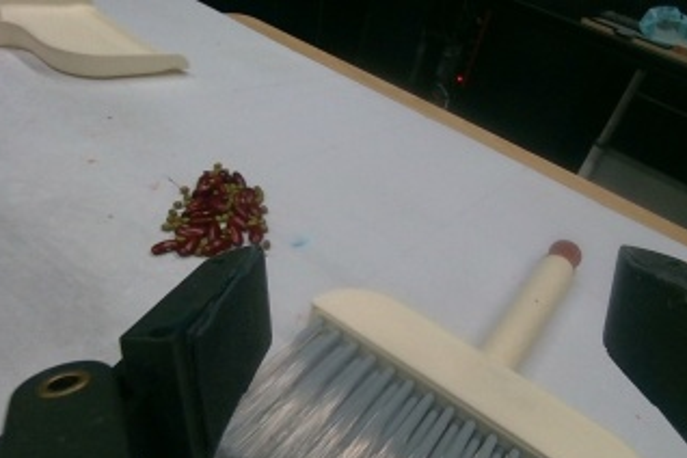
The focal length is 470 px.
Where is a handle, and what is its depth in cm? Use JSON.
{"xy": [508, 344], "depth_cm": 24.9}
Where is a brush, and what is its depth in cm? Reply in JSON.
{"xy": [389, 424], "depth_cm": 18.9}
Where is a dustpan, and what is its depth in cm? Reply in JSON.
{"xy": [59, 29], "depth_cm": 42.5}
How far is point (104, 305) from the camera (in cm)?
20.5
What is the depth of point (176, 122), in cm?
35.1
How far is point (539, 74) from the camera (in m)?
1.760
